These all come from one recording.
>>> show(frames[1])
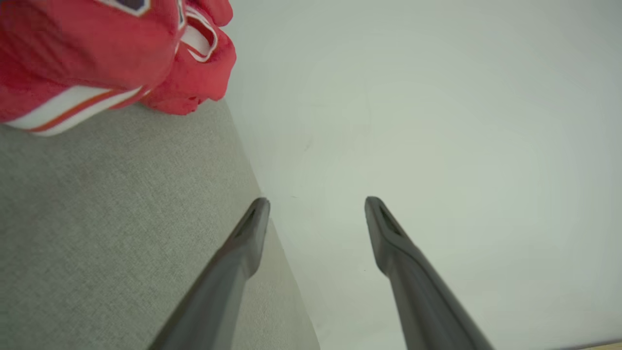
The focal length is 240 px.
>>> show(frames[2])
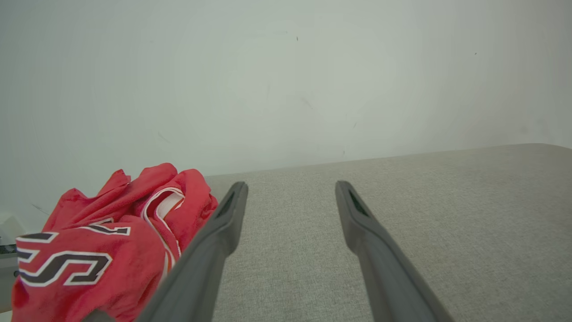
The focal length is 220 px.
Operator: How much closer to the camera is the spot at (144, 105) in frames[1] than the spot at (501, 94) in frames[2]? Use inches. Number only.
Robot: 20.8
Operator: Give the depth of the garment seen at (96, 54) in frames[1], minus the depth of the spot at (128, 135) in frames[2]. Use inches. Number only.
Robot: -20.6
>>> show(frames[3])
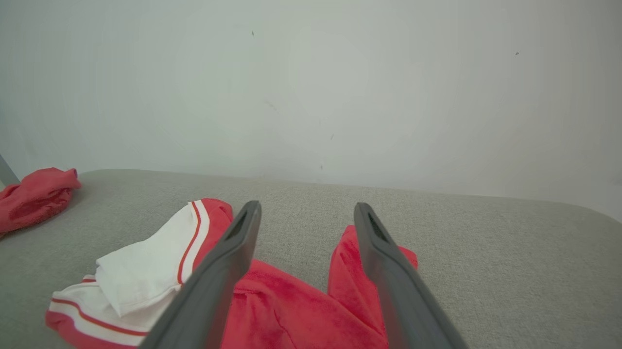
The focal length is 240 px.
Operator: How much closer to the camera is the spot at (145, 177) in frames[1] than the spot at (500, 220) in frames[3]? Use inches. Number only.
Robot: 5.7
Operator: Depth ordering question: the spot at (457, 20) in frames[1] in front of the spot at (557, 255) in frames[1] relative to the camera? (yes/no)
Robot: Yes
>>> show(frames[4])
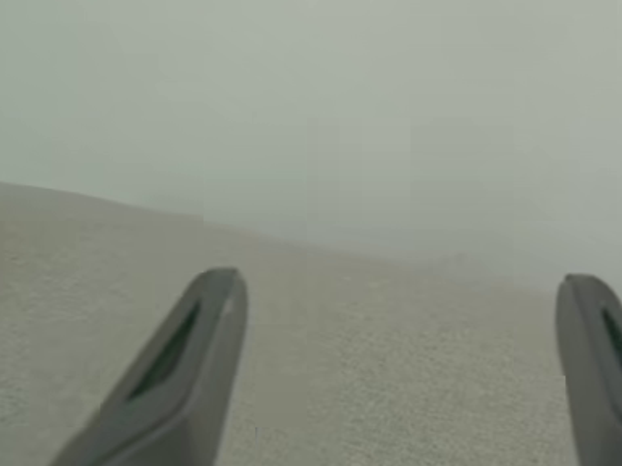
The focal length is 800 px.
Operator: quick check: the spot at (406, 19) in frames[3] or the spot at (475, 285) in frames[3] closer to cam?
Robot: spot at (475, 285) in frames[3]
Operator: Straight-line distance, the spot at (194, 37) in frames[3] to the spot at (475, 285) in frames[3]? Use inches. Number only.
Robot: 27.2
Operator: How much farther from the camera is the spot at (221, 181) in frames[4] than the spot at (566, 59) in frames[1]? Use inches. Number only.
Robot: 12.4
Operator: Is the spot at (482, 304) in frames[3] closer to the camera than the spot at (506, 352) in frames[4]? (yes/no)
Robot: Yes
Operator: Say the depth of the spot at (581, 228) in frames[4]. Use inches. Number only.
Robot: 25.6
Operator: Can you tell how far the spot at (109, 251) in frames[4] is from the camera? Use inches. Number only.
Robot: 18.9
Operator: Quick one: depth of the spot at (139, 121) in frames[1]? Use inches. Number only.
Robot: 6.9
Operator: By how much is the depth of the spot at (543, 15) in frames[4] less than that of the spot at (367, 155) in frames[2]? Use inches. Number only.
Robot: 7.0
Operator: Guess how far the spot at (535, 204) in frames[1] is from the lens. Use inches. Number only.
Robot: 26.8
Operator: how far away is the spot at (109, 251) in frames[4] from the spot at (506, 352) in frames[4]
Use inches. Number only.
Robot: 9.4
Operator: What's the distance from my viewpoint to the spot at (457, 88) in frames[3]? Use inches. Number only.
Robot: 19.6
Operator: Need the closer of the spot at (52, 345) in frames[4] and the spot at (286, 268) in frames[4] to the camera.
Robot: spot at (52, 345) in frames[4]
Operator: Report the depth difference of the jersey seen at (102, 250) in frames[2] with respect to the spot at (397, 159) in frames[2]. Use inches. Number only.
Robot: -11.6
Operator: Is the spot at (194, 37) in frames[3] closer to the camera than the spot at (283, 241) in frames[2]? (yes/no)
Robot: No
